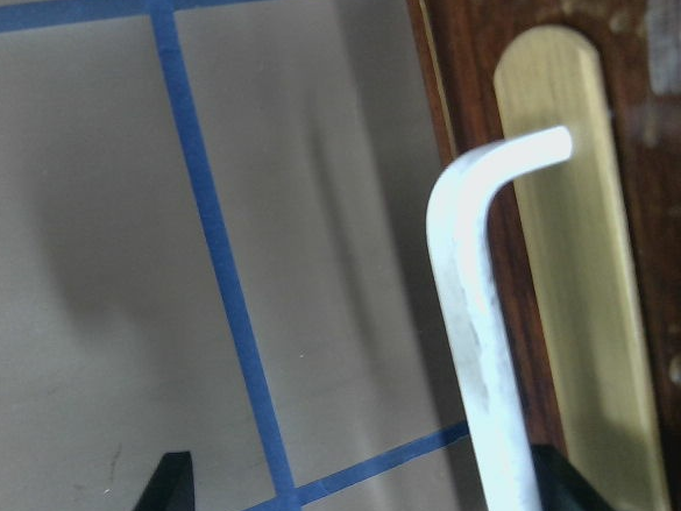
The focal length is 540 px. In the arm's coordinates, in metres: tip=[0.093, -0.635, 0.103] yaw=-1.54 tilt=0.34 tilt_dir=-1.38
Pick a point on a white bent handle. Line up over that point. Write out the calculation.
White bent handle: pixel (467, 186)
Spot straight below the gripper: (268, 376)
Offset right in the image ~ 0.018 m
Offset up in the image ~ 0.078 m
Image right, in the arm's axes = (cos(yaw), sin(yaw)) = (cos(-1.54), sin(-1.54)) = (0.031, -1.000)
Image up, in the arm's axes = (-sin(yaw), cos(yaw)) = (1.000, 0.031)
Move = offset right * image right + offset up * image up = 0.018 * (0.031, -1.000) + 0.078 * (1.000, 0.031) = (0.079, -0.016) m
New position = tip + move = (0.093, -0.635) + (0.079, -0.016) = (0.172, -0.651) m
Length of the move = sqrt(0.079**2 + (-0.016)**2) = 0.081 m
Lined up before the move (within 0.02 m)? 0.081 >= 0.02, so no
